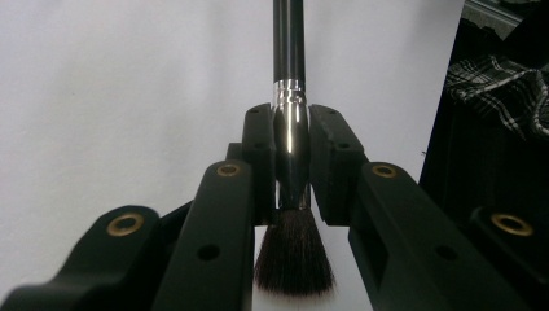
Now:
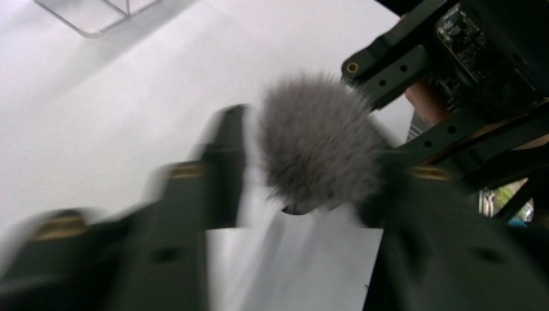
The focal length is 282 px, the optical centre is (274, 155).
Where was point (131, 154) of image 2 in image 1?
[141, 55]
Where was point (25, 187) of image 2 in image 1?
[52, 104]
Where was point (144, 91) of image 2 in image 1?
out of view
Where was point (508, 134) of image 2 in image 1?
moved
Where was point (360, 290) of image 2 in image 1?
[416, 158]
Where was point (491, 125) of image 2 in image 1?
moved
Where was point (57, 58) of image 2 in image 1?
out of view
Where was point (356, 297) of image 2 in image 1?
[412, 164]
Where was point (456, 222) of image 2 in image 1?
on the gripper
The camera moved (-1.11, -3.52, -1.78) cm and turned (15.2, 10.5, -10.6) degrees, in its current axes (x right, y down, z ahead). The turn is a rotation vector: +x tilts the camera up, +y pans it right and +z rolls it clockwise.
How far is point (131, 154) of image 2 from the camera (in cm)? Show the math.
In image 1: (141, 55)
Lens distortion: small
Without the rotation = (141, 55) rotated by (-15.2, -10.5, 10.6) degrees = (99, 100)
Parallax in y = 100 - 154 = -54 px
Pixels from centre = 100 - 155 = -55 px
Depth = (focal length * move down - pixels from centre * move ahead) / parallax = (282 * (-3.52) - (-55) * (-1.78)) / (-54) = (-992.64 - 97.9) / (-54) = -1090.54 / (-54) = 20.2 cm
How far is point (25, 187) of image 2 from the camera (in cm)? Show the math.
In image 1: (52, 104)
Lens distortion: small
Without the rotation = (52, 104) rotated by (-15.2, -10.5, 10.6) degrees = (-27, 126)
Parallax in y = 126 - 187 = -61 px
Pixels from centre = 126 - 155 = -29 px
Depth = (focal length * move down - pixels from centre * move ahead) / parallax = (282 * (-3.52) - (-29) * (-1.78)) / (-61) = (-992.64 - 51.62) / (-61) = -1044.26 / (-61) = 17.1 cm
